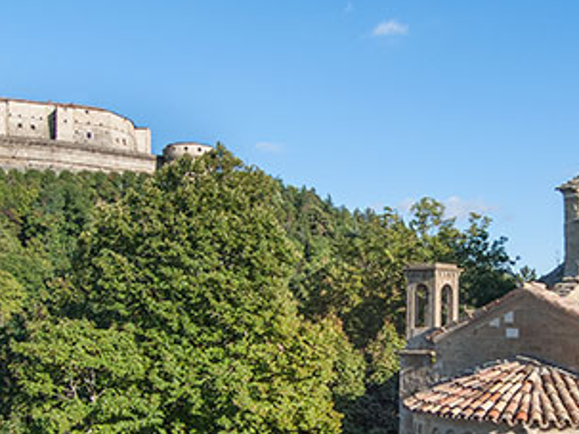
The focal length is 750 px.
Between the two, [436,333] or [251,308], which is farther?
[251,308]

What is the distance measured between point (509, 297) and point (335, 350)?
1529cm

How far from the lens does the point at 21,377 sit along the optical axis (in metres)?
21.4

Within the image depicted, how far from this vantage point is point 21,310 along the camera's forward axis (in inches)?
1106

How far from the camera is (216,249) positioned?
79.1 feet

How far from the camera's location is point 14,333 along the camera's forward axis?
2531cm

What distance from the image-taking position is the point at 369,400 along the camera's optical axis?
27546mm

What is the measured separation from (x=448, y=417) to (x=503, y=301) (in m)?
3.25

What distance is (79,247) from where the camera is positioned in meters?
26.2

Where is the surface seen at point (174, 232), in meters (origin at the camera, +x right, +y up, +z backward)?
(-3.34, -0.54, -24.09)

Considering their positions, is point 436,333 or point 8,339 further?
point 8,339

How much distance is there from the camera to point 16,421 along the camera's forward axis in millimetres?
21184

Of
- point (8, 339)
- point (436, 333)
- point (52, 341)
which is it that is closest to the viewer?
point (436, 333)

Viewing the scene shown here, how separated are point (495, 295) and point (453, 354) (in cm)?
2446

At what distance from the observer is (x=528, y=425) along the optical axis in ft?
36.7

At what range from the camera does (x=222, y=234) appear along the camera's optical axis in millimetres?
24097

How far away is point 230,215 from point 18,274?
48.7 meters

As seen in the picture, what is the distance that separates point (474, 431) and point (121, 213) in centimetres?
1624

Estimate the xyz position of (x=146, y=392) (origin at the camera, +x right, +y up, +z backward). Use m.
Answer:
(-3.94, -5.00, -21.95)

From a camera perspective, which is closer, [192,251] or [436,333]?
[436,333]

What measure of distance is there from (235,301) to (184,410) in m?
3.51

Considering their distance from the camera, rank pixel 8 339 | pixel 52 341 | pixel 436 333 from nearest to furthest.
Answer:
pixel 436 333, pixel 52 341, pixel 8 339

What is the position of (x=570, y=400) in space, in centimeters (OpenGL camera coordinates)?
(464, -303, -1171)
